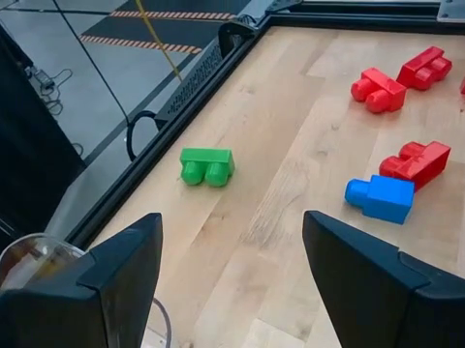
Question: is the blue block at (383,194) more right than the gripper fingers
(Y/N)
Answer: Y

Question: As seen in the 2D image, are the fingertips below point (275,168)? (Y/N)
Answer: Y.

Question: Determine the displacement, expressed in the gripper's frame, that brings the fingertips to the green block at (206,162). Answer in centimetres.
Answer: Using the gripper's own axes, the move from the fingertips to the green block at (206,162) is 1 centimetre to the left, 6 centimetres down and 27 centimetres forward.

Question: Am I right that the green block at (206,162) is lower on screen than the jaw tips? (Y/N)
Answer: N.

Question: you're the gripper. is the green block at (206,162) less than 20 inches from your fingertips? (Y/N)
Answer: Y

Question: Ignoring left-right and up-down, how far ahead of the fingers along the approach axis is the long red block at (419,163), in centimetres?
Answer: 21 centimetres forward.

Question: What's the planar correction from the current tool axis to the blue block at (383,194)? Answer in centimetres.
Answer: To line the gripper up with the blue block at (383,194) in its own frame, it should move 16 centimetres to the right and 6 centimetres down.

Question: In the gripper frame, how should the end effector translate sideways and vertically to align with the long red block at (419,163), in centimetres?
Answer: The alignment correction needed for the long red block at (419,163) in the gripper's frame is 21 centimetres to the right and 4 centimetres down.

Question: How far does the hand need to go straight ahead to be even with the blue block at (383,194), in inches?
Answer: Roughly 7 inches ahead of the tips.

